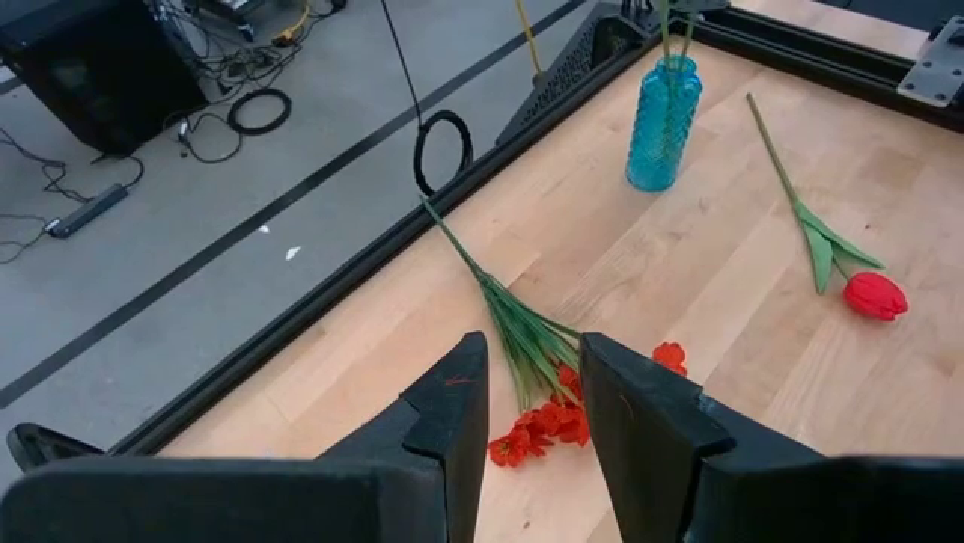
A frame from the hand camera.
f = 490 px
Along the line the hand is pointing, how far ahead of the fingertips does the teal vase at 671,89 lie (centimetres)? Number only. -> 38.1
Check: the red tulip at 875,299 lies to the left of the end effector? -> nope
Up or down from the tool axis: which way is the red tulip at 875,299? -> down
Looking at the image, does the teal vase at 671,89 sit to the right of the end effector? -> yep
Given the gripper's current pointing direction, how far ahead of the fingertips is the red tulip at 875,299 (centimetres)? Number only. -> 28.2
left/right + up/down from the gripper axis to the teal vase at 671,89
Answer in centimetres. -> 15.8 right, 6.4 up
